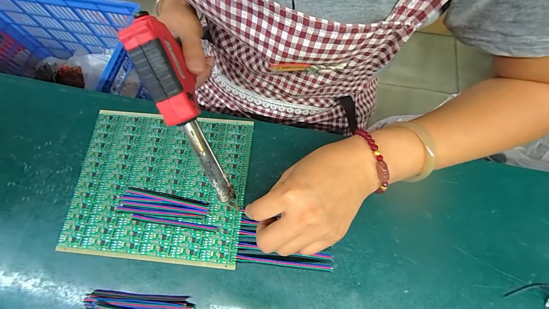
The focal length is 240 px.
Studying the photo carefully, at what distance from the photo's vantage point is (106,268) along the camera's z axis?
253 mm

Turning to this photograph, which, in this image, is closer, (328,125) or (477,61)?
(328,125)

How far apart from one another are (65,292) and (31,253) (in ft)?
0.19

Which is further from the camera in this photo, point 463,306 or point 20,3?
point 20,3

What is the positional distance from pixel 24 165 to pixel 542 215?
0.58m

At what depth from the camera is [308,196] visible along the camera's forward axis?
19.0cm

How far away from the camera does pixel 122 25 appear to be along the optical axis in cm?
84.5

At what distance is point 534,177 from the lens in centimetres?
26.7

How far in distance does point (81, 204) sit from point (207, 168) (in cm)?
16.5

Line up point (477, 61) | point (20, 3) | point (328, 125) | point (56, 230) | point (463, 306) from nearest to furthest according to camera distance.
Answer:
1. point (463, 306)
2. point (56, 230)
3. point (328, 125)
4. point (20, 3)
5. point (477, 61)

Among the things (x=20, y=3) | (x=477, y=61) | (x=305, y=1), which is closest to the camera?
(x=305, y=1)

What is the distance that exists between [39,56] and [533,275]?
1597 millimetres

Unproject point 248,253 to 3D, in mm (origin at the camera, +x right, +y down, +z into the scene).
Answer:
(-27, 105, 253)

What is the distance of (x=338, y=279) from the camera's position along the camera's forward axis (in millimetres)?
245

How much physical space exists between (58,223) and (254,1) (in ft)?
1.00

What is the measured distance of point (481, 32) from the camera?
0.719ft

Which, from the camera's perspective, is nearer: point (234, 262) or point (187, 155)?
point (234, 262)

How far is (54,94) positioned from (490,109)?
1.628 feet

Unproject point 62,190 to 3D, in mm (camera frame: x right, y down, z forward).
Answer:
(-244, 41, 277)

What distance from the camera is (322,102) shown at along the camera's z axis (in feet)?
1.23

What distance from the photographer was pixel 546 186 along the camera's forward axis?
0.26 m

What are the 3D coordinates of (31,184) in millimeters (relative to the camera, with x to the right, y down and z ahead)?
(-280, 35, 278)

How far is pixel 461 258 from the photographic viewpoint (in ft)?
0.81
